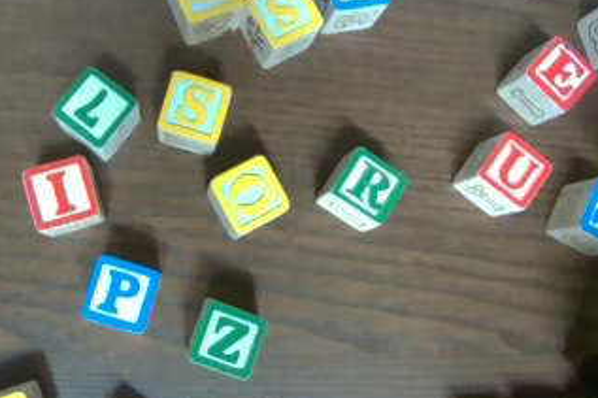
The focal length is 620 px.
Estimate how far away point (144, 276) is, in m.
0.282
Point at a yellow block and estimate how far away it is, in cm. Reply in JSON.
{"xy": [283, 8], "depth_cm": 30.1}
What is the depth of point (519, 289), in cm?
33.1
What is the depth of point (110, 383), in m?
0.305
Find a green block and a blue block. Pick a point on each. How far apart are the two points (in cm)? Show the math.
Green block: pixel (229, 332), depth: about 28.4 cm
Blue block: pixel (123, 287), depth: about 28.1 cm
Difference in the image plane: about 5.3 cm
Depth difference = 28.4 - 28.1 = 0.3 cm
Total distance = sqrt(difference in the image plane^2 + depth difference^2) = sqrt(5.3^2 + 0.3^2) = 5.3 cm
